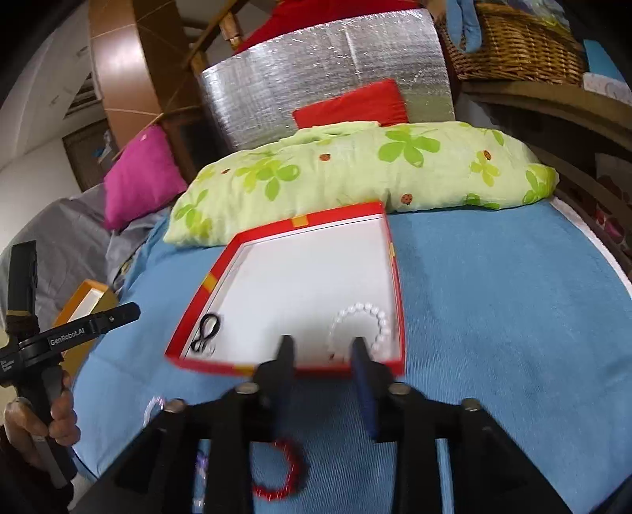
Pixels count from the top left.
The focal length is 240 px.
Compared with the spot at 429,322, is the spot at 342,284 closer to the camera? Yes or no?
no
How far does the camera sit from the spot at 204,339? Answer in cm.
28.0 centimetres
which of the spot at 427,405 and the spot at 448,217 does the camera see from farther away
the spot at 448,217
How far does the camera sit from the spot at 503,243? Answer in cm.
26.3 centimetres
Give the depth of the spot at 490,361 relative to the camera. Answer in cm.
16.5 centimetres
